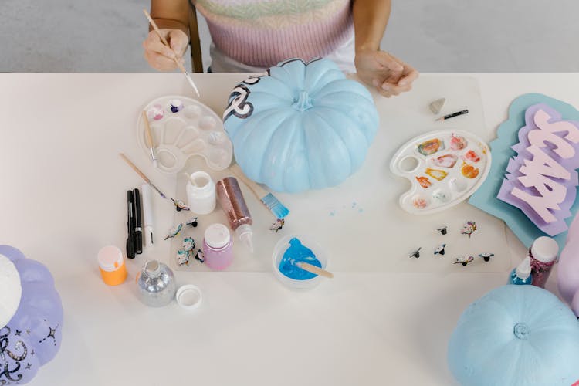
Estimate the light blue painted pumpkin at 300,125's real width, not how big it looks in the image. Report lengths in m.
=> 0.29
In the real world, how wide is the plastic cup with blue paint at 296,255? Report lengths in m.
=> 0.10
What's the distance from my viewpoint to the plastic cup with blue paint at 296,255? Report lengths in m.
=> 1.74
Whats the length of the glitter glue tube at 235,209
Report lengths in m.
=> 0.15
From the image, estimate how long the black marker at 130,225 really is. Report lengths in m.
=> 0.13
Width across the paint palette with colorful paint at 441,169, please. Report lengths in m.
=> 0.15
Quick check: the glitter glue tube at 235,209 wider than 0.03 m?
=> Yes.
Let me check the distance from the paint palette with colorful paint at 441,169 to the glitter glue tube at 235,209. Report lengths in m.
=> 0.41
